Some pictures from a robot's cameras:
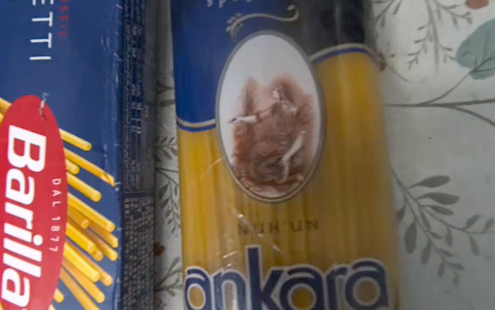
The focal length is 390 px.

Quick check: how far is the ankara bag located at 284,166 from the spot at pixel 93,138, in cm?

7.3 centimetres

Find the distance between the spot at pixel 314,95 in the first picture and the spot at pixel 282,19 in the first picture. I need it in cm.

2.9 centimetres

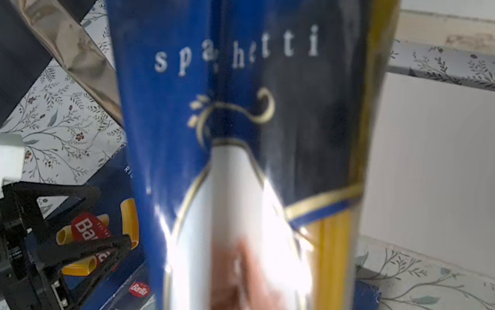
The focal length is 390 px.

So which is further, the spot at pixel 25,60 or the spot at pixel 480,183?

the spot at pixel 25,60

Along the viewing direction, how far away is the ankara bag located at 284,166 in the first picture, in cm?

14.0 centimetres

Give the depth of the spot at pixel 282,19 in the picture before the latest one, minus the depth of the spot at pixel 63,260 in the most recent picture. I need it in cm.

-17.6 centimetres

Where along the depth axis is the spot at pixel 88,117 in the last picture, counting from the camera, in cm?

63.5 centimetres

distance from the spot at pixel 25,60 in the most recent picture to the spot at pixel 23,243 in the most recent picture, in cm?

50.0 centimetres

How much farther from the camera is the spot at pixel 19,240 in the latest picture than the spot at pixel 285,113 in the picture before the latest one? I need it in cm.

21.0 centimetres

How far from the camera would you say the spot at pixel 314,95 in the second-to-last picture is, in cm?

14.0 centimetres

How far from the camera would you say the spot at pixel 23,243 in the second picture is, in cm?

35.3 centimetres

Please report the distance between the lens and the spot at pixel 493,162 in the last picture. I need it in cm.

39.4 centimetres

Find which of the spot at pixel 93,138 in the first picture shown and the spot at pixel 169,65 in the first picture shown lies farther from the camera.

the spot at pixel 169,65 in the first picture shown

